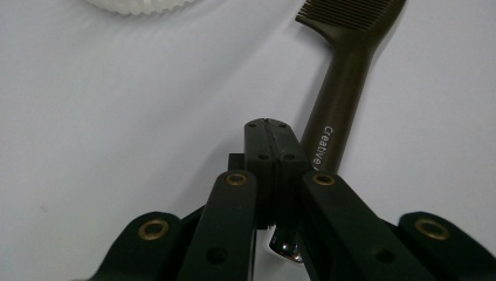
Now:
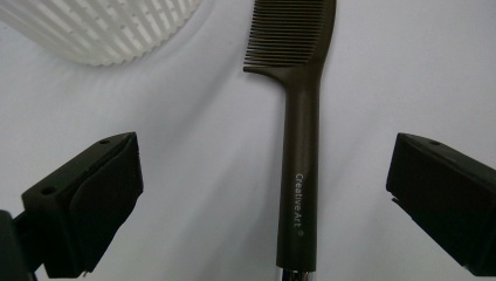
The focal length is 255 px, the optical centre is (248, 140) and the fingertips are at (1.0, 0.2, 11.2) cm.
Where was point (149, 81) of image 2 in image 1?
[177, 37]
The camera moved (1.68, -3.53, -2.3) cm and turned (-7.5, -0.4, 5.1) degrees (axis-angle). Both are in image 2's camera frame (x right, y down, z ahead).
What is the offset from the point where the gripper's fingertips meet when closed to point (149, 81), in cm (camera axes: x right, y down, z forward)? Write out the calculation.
Match in image 1: (177, 37)
Lens distortion: small
Without the rotation = (177, 37) rotated by (7.5, 0.4, -5.1) degrees = (164, 3)
Shift in y = 3 - 81 = -78 px
Pixels from centre = 3 - 140 = -137 px
Depth = (focal length * move down - pixels from centre * move ahead) / shift = (255 * (-3.53) - (-137) * (-2.3)) / (-78) = (-900.15 - 315.1) / (-78) = -1215.25 / (-78) = 15.6 cm
Right of the camera = (x - centre x) * depth / focal length = (149 - 248) * 15.6 / 255 = -6.1 cm
Down from the camera = (y - centre y) * depth / focal length = (81 - 140) * 15.6 / 255 = -3.6 cm
Offset = (right, down, depth) - fingertips = (-6.1, -3.6, 15.6) - (1.0, 0.2, 11.2) = (-7.1, -3.8, 4.4) cm
If I closed now, would that point be between the fingertips? no
